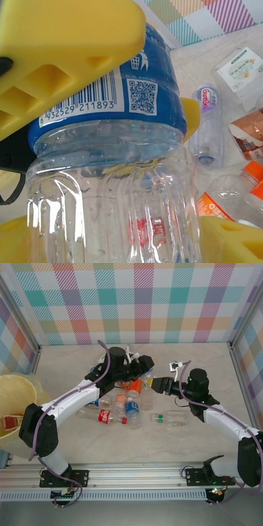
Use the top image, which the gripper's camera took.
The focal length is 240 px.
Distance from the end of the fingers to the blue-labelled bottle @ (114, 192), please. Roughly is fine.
I'd put it at 4 centimeters.

